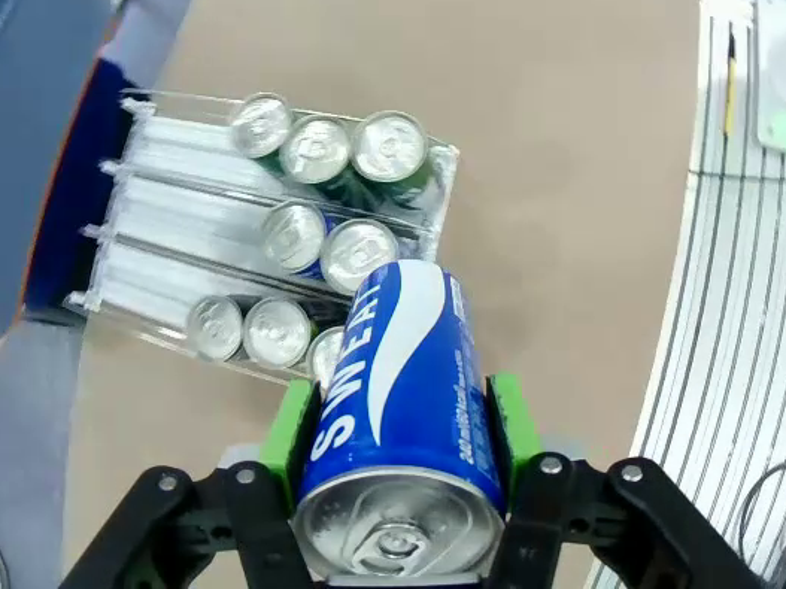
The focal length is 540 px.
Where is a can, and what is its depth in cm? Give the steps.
Position in the image: (361, 245)
Opposite edges: (324, 278), (386, 227)
Size in pixels = sqrt((386 - 324)^2 + (278 - 227)^2) = 80 px
Physical size ≈ 5.4 cm
Depth = focal length * physical size / size in pixels = 540 * 5.4 / 80 = 36.5 cm
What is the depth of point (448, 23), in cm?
52.9
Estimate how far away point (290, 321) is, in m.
0.376
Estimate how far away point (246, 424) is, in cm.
49.9
